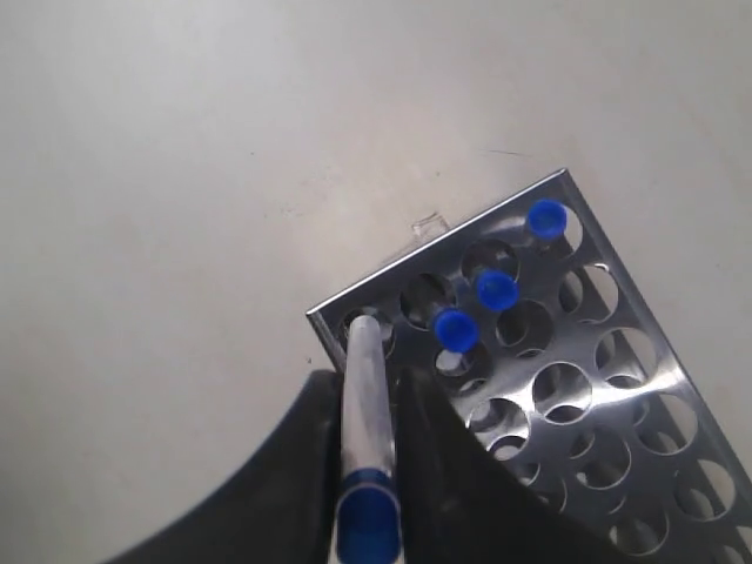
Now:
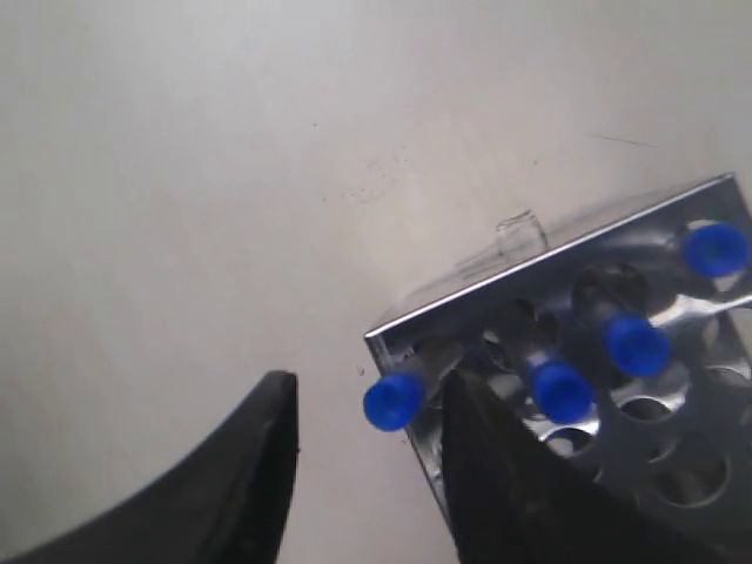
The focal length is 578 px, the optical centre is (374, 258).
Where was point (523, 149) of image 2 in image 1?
[427, 163]
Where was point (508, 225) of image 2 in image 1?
[420, 225]
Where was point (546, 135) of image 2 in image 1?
[445, 151]
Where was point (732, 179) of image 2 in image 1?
[566, 172]
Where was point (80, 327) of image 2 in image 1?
[50, 345]
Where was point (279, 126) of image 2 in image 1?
[221, 155]
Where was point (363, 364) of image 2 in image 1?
[310, 354]
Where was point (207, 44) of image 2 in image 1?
[152, 89]
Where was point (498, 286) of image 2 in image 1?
[407, 265]
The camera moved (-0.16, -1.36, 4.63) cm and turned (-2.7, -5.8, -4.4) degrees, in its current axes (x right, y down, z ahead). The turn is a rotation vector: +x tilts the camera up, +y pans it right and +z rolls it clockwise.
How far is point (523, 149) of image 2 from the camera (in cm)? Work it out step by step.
In image 1: (427, 163)
Lens distortion: small
Corrected for the turn = (427, 163) rotated by (2.7, 5.8, 4.4) degrees = (496, 140)
Shift in x = 496 - 523 = -27 px
Pixels from centre = 496 - 374 = 122 px
Depth = (focal length · move right - pixels from centre · move ahead) / shift = (578 · (-0.16) - 122 · 4.63) / (-27) = (-92.48 - 564.86) / (-27) = -657.34 / (-27) = 24.3 cm
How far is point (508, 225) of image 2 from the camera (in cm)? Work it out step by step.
In image 1: (420, 225)
Lens distortion: small
Corrected for the turn = (420, 225) rotated by (2.7, 5.8, 4.4) degrees = (483, 203)
Shift in x = 483 - 508 = -25 px
Pixels from centre = 483 - 374 = 109 px
Depth = (focal length · move right - pixels from centre · move ahead) / shift = (578 · (-0.16) - 109 · 4.63) / (-25) = (-92.48 - 504.67) / (-25) = -597.15 / (-25) = 23.9 cm
